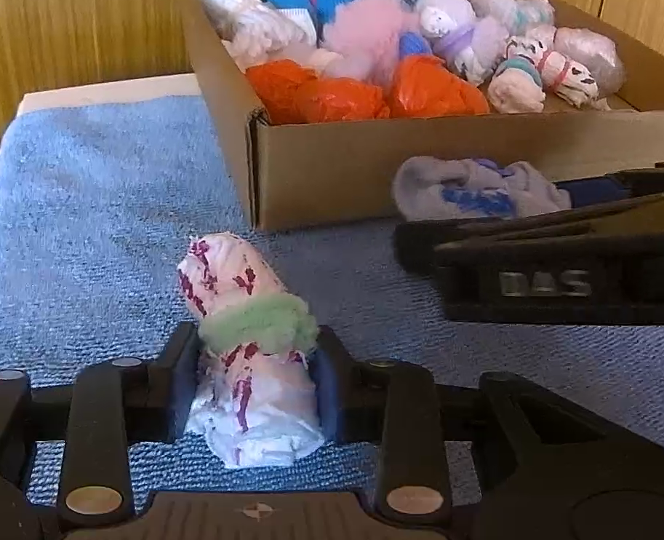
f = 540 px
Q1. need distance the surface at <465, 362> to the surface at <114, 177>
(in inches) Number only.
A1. 6.4

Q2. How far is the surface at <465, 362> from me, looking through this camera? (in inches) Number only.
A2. 6.9

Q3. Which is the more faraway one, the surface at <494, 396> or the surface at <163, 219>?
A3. surface at <163, 219>

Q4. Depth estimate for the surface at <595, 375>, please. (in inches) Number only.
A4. 6.8

